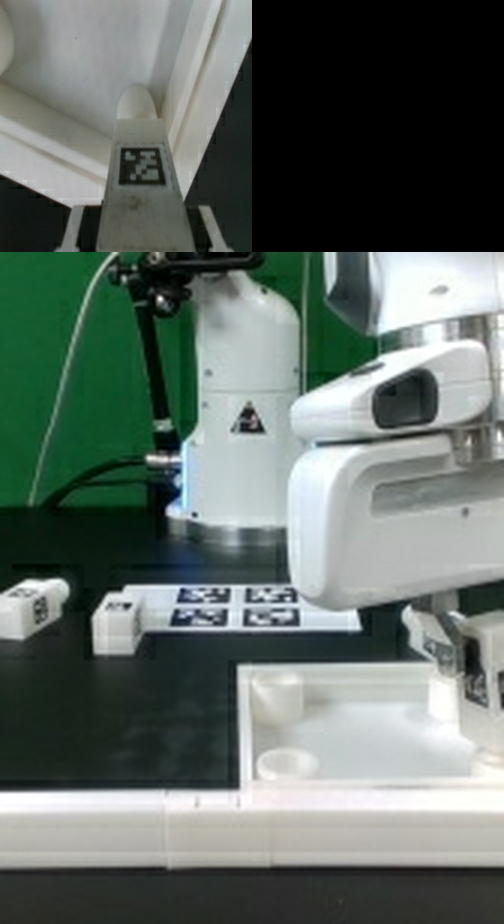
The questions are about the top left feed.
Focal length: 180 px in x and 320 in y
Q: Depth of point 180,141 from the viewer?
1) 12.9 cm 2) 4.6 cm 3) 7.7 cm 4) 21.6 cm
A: 1
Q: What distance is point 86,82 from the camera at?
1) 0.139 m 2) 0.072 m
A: 1
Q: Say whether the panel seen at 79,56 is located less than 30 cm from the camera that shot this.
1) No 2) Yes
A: 2
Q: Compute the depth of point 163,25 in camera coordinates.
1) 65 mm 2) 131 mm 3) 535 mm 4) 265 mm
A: 2
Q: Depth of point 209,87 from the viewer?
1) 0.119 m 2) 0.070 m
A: 1
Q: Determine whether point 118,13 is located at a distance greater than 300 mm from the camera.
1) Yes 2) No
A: 2
